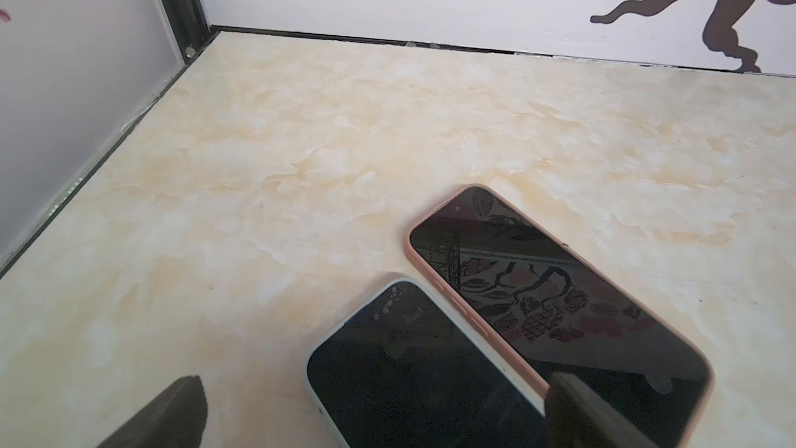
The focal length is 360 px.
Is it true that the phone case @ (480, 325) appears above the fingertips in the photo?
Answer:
yes
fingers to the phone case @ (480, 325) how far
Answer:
4.0 inches
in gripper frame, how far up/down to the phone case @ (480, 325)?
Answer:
down: 1.9 inches
